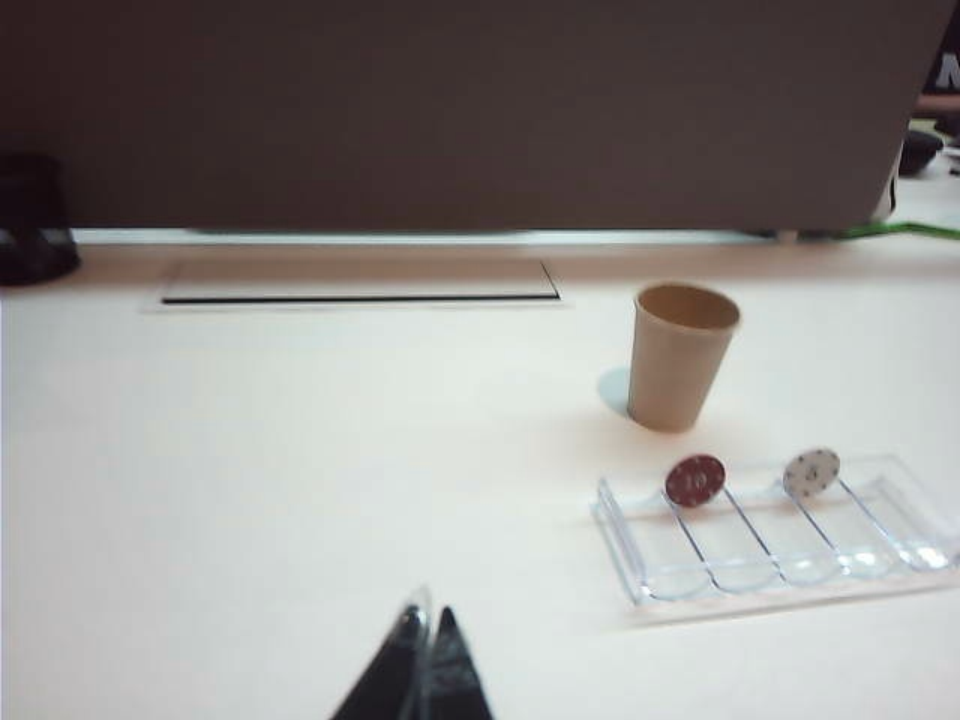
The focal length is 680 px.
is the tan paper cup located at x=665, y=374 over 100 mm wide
No.
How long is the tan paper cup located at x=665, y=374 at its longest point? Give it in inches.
Looks like 4.2 in.
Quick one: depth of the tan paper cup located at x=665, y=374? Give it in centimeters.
About 46.8 cm.
